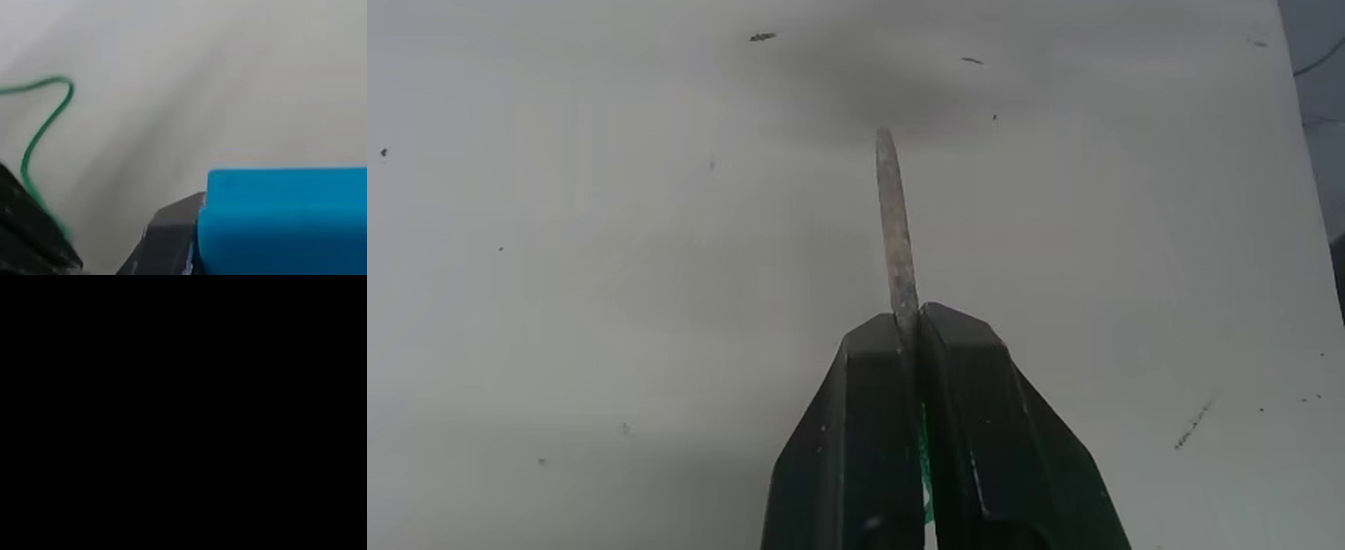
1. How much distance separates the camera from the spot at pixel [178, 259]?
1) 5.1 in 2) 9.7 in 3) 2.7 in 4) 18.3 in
3
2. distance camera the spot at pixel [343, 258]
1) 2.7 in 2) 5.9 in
1
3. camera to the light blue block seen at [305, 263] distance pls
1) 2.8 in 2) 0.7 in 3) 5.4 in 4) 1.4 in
1
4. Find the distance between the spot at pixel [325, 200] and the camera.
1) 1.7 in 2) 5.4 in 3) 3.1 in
3
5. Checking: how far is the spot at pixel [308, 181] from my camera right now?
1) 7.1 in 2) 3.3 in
2
